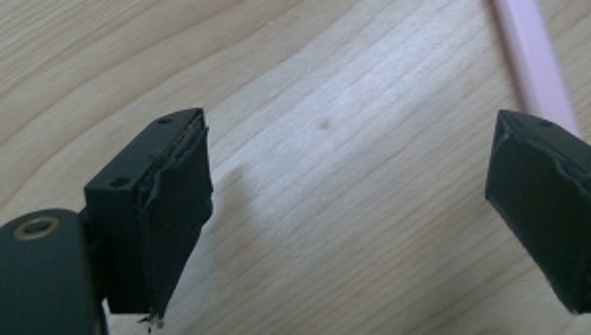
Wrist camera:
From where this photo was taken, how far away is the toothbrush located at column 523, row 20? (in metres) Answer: 0.13 m
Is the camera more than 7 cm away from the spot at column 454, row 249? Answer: yes
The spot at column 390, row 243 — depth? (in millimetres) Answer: 121 mm
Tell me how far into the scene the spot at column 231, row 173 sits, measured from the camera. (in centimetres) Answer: 13 cm
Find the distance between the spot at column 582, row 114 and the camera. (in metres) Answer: 0.13 m
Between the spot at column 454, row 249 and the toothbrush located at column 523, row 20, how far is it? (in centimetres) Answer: 8 cm
